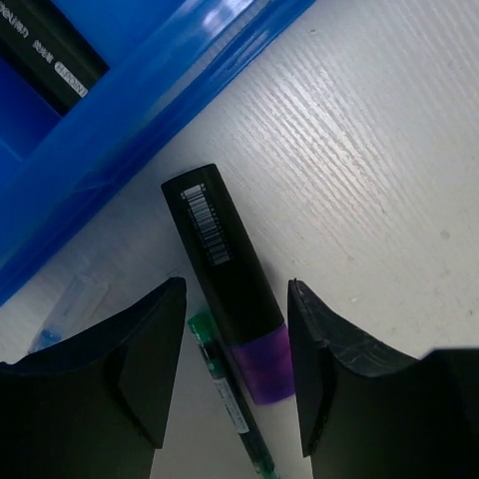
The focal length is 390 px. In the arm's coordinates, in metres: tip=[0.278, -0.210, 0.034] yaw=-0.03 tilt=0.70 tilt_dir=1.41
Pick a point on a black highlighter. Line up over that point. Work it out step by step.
Black highlighter: at (37, 45)
Spot straight below the gripper: (233, 280)
Offset right in the image ≈ -0.066 m
Offset up in the image ≈ 0.086 m
Image right, in the arm's axes = (cos(yaw), sin(yaw)) = (cos(-0.03), sin(-0.03)) = (1.000, -0.030)
Image up, in the arm's axes = (-sin(yaw), cos(yaw)) = (0.030, 1.000)
Move = offset right * image right + offset up * image up = -0.066 * (1.000, -0.030) + 0.086 * (0.030, 1.000) = (-0.063, 0.088) m
New position = tip + move = (0.278, -0.210) + (-0.063, 0.088) = (0.215, -0.122) m
Length of the move = sqrt((-0.063)^2 + 0.088^2) = 0.108 m
Lined up to begin with (within 0.02 m)? 0.108 >= 0.02, so no
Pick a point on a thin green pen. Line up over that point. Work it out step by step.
Thin green pen: at (221, 384)
Spot straight below the gripper: (233, 280)
Offset right in the image ≈ -0.005 m
Offset up in the image ≈ -0.052 m
Image right, in the arm's axes = (cos(yaw), sin(yaw)) = (cos(-0.03), sin(-0.03)) = (1.000, -0.030)
Image up, in the arm's axes = (-sin(yaw), cos(yaw)) = (0.030, 1.000)
Move = offset right * image right + offset up * image up = -0.005 * (1.000, -0.030) + (-0.052) * (0.030, 1.000) = (-0.007, -0.052) m
New position = tip + move = (0.278, -0.210) + (-0.007, -0.052) = (0.271, -0.262) m
Length of the move = sqrt((-0.007)^2 + (-0.052)^2) = 0.052 m
Lined up to begin with (within 0.02 m)? 0.052 >= 0.02, so no
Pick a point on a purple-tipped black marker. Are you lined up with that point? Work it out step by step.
Purple-tipped black marker: at (221, 264)
Spot straight below the gripper: (233, 280)
Offset right in the image ≈ -0.004 m
Offset up in the image ≈ 0.006 m
Image right, in the arm's axes = (cos(yaw), sin(yaw)) = (cos(-0.03), sin(-0.03)) = (1.000, -0.030)
Image up, in the arm's axes = (-sin(yaw), cos(yaw)) = (0.030, 1.000)
Move = offset right * image right + offset up * image up = -0.004 * (1.000, -0.030) + 0.006 * (0.030, 1.000) = (-0.004, 0.006) m
New position = tip + move = (0.278, -0.210) + (-0.004, 0.006) = (0.274, -0.204) m
Length of the move = sqrt((-0.004)^2 + 0.006^2) = 0.007 m
Lined up (within 0.02 m)? 0.007 < 0.02, so yes
